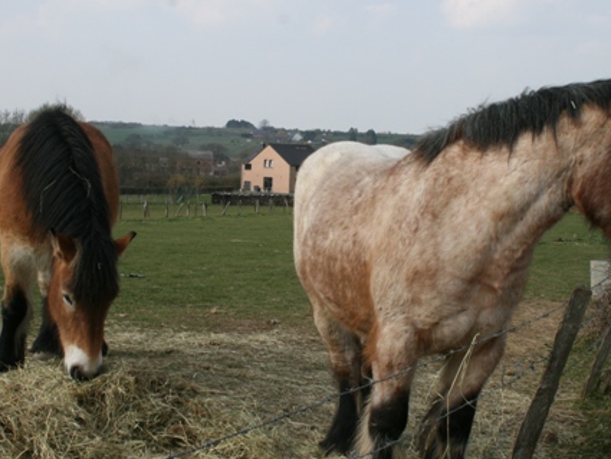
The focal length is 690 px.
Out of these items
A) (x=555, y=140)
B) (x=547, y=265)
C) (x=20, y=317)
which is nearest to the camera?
(x=555, y=140)

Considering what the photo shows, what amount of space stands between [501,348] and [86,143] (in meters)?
3.73

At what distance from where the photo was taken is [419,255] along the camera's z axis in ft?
10.5

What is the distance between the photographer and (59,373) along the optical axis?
4921 millimetres

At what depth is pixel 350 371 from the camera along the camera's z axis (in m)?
4.66

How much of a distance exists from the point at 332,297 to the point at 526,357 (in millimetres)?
4099

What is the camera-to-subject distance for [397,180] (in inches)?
143

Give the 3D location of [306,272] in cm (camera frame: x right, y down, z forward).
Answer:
(1, 28, 452)

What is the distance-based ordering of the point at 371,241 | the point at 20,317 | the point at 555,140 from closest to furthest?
the point at 555,140 < the point at 371,241 < the point at 20,317

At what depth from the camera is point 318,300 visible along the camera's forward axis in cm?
455

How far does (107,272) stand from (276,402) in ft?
5.86

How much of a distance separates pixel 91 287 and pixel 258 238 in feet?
60.4

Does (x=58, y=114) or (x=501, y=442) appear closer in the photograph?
(x=501, y=442)

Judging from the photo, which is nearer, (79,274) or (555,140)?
(555,140)

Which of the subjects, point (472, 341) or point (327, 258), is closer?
point (472, 341)

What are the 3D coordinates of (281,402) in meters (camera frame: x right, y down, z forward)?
(-0.20, 1.39, 5.64)

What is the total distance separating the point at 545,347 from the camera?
26.3 feet

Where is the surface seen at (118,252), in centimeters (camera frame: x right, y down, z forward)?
(-140, 17, 519)

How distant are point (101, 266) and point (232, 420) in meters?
1.40

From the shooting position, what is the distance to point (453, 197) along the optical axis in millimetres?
3222

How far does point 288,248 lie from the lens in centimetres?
1998

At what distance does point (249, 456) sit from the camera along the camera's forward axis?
13.9 feet

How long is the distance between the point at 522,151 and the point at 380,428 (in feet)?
4.88
